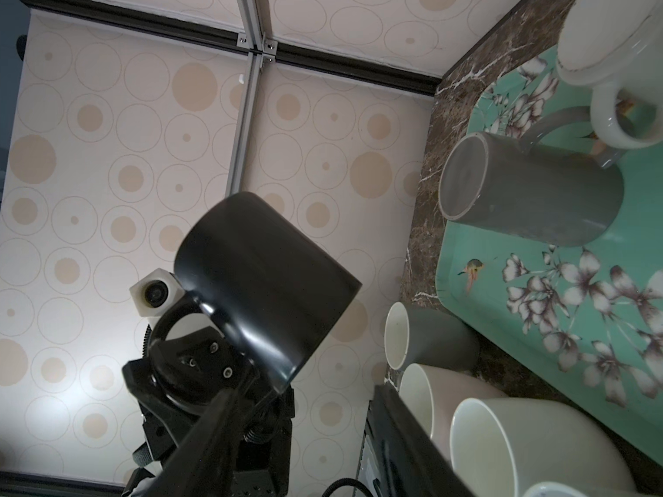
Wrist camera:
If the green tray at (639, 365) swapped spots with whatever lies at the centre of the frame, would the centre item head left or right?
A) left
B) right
B)

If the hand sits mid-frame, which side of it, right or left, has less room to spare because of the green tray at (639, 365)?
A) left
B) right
B)

